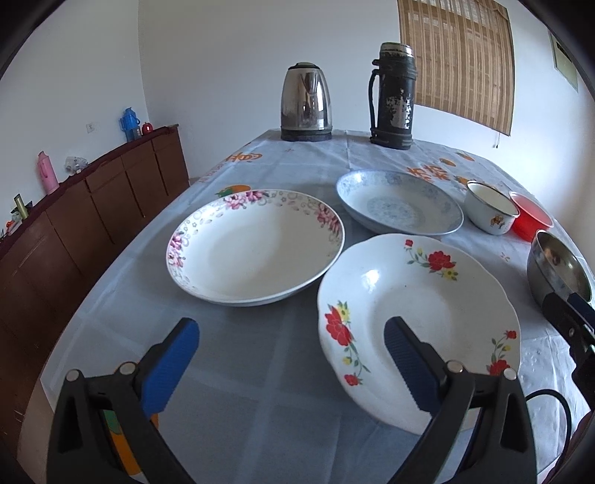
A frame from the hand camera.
Operator: Of the blue-patterned plate at column 400, row 207 and the pink-flowered plate at column 253, row 245, is the latter farther from the camera? (Y/N)
Robot: N
Operator: At what distance from the camera does the steel kettle at column 305, row 102 appear?
Robot: About 0.540 meters
Operator: Estimate the distance from the camera to the dark thermos at column 392, row 97.
Robot: About 0.470 meters
Operator: Depth check: is point column 392, row 144 in front of the red-flowered plate at column 416, row 312 from the camera's point of view? (Y/N)
Robot: N
Operator: How far from the camera would you say point column 285, row 60 is?
Robot: About 1.363 meters
Operator: How far is the blue-patterned plate at column 400, row 207 from the steel kettle at column 305, row 102?
Robot: About 0.455 meters
Operator: What's the depth of point column 330, row 193 in this frame?
Robot: About 0.335 meters
